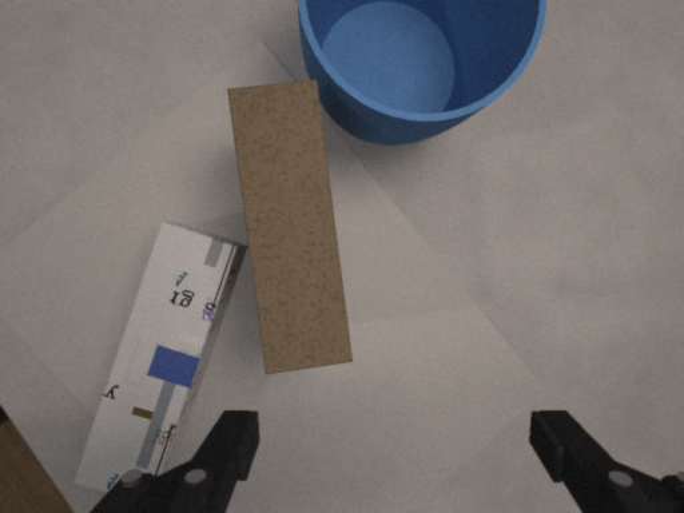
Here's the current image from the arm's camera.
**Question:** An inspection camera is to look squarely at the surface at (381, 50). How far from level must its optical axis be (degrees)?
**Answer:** 90 degrees.

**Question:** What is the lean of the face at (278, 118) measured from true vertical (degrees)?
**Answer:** 90 degrees.

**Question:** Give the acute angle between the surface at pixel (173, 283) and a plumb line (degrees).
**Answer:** 90 degrees.

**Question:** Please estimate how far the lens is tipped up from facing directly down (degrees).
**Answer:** 5 degrees.

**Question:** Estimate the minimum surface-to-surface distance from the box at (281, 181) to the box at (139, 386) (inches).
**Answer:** 0.5 inches.

